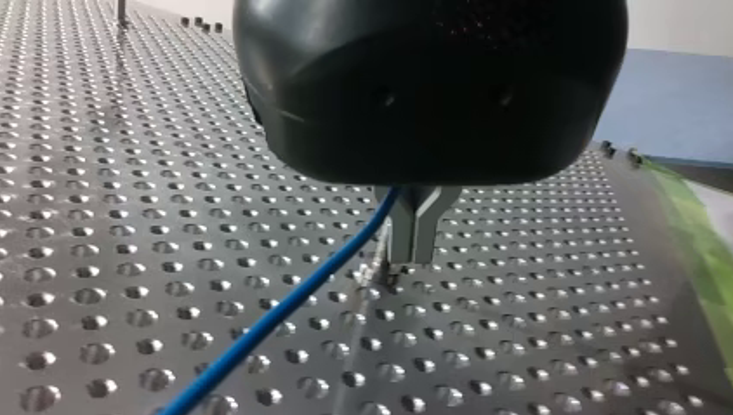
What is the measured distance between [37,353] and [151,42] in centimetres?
45.2

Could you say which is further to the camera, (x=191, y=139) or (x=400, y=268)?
(x=191, y=139)

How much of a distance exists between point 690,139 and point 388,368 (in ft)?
1.99

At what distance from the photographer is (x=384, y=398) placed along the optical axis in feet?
0.54

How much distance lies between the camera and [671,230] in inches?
15.18

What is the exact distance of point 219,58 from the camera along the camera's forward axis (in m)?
0.54

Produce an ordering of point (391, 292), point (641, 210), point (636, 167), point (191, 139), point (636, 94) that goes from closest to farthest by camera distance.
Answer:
point (391, 292) < point (191, 139) < point (641, 210) < point (636, 167) < point (636, 94)

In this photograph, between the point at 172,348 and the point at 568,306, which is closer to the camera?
the point at 172,348

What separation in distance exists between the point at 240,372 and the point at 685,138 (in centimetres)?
64.8

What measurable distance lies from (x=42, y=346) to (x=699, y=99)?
2.698 ft

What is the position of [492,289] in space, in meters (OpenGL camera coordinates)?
(0.058, -0.038, -0.242)

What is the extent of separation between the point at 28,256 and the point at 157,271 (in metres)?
0.04

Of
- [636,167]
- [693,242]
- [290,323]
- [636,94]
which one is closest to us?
[290,323]

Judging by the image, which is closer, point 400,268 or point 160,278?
point 160,278

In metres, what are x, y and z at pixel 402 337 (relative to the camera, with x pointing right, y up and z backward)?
(0.013, -0.049, -0.195)

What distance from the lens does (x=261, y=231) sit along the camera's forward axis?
9.69 inches

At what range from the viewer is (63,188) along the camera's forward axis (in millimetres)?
235

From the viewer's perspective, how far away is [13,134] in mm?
272

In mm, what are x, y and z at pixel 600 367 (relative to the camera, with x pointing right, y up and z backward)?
(92, -63, -206)

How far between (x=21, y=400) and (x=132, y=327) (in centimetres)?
3.8

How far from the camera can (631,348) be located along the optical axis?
0.22m

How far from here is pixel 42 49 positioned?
42.1 centimetres

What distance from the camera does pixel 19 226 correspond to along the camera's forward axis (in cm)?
20.1
